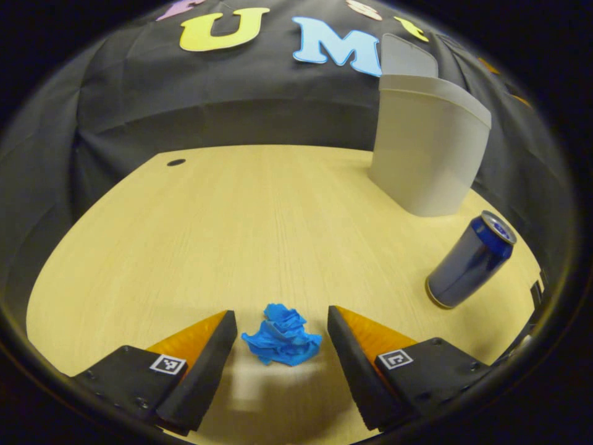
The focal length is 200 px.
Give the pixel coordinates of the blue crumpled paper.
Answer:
[282,343]

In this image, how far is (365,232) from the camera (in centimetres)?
25.3

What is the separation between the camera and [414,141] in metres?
0.26

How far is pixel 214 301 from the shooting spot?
149mm

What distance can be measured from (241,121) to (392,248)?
617 mm

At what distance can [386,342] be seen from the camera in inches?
3.19

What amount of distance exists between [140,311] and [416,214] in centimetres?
41.4

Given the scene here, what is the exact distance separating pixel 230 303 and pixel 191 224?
141mm

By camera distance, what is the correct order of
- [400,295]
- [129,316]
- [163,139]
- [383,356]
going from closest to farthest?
[383,356]
[129,316]
[400,295]
[163,139]

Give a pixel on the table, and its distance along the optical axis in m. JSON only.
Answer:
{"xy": [223, 234], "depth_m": 0.225}

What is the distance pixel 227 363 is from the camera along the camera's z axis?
0.338 feet

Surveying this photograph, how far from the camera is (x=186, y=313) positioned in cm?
13.3

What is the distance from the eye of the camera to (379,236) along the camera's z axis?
249 millimetres

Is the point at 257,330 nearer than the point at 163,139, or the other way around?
the point at 257,330

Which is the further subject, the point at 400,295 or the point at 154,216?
the point at 154,216

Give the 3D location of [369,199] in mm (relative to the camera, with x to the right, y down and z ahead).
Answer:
(132, -47, 336)

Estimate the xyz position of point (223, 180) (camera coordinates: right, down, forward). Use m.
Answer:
(-0.138, -0.095, 0.355)

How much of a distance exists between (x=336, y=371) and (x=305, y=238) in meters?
0.17

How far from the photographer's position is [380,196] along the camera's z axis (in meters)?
0.35
